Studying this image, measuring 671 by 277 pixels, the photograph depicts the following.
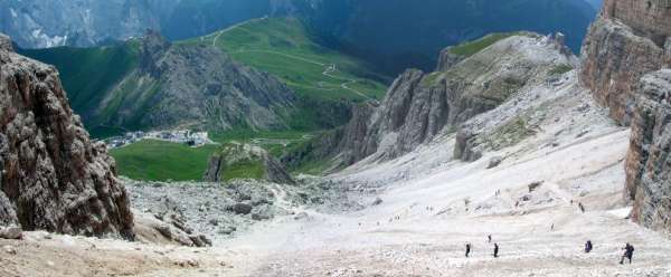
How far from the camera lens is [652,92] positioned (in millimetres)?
61938

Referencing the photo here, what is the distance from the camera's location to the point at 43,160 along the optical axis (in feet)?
140

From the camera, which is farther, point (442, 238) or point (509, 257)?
point (442, 238)

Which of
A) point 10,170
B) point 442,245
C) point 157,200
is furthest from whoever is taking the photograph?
point 157,200

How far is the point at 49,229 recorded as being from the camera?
134 ft

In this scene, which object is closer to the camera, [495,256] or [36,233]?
[36,233]

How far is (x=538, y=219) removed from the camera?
64625mm

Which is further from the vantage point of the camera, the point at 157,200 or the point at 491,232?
the point at 157,200

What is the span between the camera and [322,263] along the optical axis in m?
40.6

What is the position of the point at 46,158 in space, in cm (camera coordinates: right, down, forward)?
(-1669, 113, 4325)

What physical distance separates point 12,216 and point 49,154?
10.1m

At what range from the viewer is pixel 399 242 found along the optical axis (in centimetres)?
5522

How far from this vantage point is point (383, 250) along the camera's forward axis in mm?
45562

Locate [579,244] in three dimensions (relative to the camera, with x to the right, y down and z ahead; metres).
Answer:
(15.62, 6.76, 47.88)

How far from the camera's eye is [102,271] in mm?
31922

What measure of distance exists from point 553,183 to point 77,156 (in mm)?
50445

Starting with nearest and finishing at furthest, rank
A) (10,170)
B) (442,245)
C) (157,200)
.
(10,170) < (442,245) < (157,200)

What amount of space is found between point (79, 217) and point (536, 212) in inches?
1627

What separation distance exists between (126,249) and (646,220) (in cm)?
3565

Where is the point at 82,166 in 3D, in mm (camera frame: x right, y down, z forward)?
(-15801, 1779, 46719)

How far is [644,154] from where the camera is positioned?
60125 millimetres

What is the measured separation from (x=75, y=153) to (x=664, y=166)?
132ft

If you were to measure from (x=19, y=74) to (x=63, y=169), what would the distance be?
6.74 metres
